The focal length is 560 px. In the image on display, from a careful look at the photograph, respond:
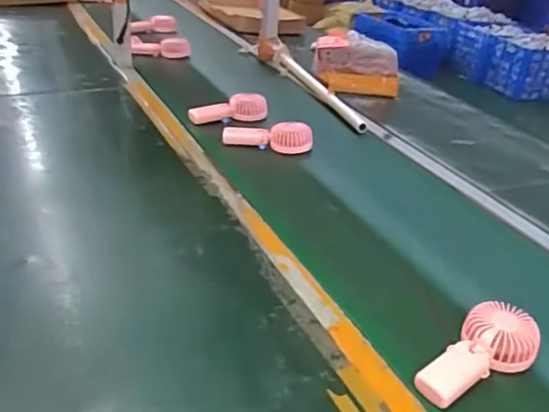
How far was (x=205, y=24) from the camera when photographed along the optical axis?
209.8 cm

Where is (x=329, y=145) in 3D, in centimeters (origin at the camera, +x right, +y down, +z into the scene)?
(11.8, -12.7, 116.9)

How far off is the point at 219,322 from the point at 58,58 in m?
1.160

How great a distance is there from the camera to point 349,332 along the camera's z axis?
67.3cm

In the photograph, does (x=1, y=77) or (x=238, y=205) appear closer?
(x=238, y=205)

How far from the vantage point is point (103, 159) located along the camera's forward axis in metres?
1.044

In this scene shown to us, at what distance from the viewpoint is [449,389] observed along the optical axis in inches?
23.66

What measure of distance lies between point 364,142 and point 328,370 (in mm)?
689

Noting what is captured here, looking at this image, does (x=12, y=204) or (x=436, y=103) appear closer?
(x=12, y=204)

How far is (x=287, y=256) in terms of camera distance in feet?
2.687

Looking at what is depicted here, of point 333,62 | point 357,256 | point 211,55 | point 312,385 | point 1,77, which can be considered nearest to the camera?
point 312,385

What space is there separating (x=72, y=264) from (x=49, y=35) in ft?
3.840

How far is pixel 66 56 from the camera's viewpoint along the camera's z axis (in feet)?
5.095

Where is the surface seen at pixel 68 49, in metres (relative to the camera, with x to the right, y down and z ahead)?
(-0.582, -0.445, 1.614)

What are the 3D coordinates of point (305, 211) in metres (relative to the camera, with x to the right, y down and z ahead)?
(0.057, 0.010, 1.012)

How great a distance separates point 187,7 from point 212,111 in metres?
1.225

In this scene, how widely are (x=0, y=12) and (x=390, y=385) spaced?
169.4 centimetres

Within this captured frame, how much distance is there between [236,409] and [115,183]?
0.528 metres

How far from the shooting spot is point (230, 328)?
0.654 m

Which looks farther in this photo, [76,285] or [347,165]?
[347,165]

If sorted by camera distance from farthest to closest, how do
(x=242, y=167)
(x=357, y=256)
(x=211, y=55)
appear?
(x=211, y=55) → (x=242, y=167) → (x=357, y=256)

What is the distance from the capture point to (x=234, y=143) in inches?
45.02

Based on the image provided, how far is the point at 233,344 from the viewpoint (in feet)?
2.077
